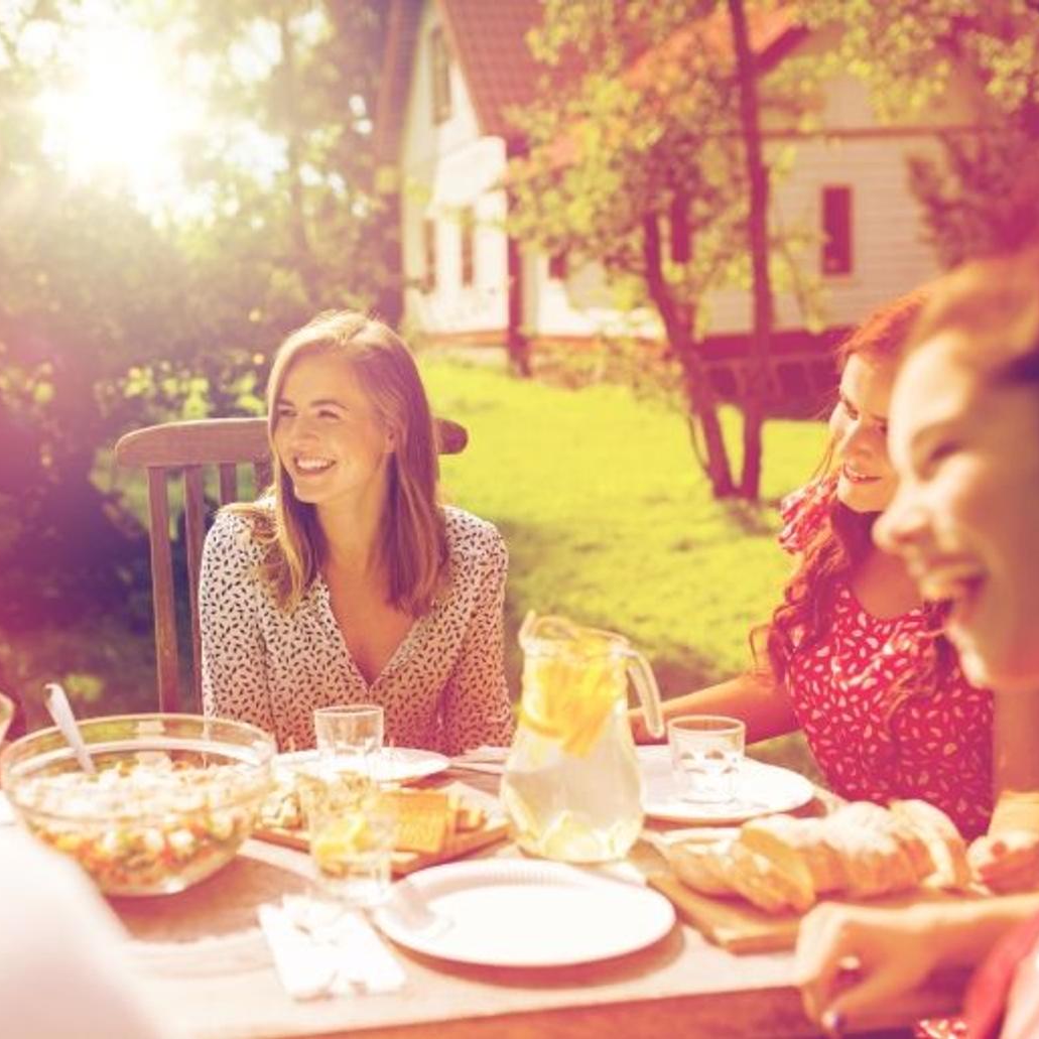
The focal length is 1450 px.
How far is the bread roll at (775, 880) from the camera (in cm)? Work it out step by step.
Opposite edges: (739, 885), (814, 885)
Actual size ≈ 9.1 cm
Apparent size = 814 - 739 = 75 px
Distance = focal length * actual size / apparent size = 1450 * 9.1 / 75 = 175.9 cm
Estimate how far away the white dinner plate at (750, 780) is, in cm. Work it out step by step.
Opposite edges: (640, 777), (815, 800)
Actual size ≈ 27.2 cm
Apparent size = sqrt((815 - 640)^2 + (800 - 777)^2) = 177 px
Distance = focal length * actual size / apparent size = 1450 * 27.2 / 177 = 222.8 cm
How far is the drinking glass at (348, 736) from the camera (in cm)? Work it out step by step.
Opposite edges: (370, 704), (371, 777)
Actual size ≈ 11.6 cm
Apparent size = sqrt((371 - 370)^2 + (777 - 704)^2) = 73 px
Distance = focal length * actual size / apparent size = 1450 * 11.6 / 73 = 230.4 cm
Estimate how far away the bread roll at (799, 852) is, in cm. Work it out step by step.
Opposite edges: (756, 819), (839, 891)
Actual size ≈ 13.5 cm
Apparent size = sqrt((839 - 756)^2 + (891 - 819)^2) = 110 px
Distance = focal length * actual size / apparent size = 1450 * 13.5 / 110 = 178.0 cm
